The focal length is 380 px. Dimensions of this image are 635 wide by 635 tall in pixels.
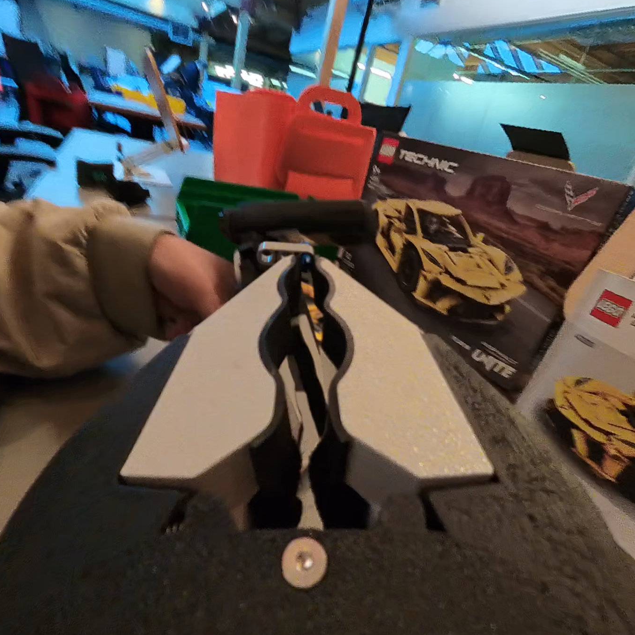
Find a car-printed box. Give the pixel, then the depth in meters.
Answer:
(490, 246), 0.492 meters

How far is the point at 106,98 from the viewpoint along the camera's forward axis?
2885 millimetres

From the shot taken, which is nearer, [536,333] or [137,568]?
[137,568]

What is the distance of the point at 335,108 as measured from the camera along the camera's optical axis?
239.9 cm

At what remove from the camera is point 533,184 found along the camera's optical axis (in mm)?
448

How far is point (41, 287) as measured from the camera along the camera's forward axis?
0.929 feet

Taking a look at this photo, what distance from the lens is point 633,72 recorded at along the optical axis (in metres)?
3.301

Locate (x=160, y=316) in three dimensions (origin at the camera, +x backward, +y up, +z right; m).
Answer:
(-0.315, 0.002, -0.131)

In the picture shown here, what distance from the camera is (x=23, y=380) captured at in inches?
12.56

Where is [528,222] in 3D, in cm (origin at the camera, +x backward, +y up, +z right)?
(-45.4, 11.6, 25.3)

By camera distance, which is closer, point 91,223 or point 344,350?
point 344,350

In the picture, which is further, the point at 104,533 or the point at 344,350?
the point at 344,350

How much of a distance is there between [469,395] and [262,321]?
0.052 m

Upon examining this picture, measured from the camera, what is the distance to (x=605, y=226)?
1.294ft

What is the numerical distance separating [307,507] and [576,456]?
9.63 inches

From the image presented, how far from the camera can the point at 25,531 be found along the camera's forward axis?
0.057m

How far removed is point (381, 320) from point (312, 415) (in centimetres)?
23.1

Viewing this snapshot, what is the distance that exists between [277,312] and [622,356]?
1.115ft
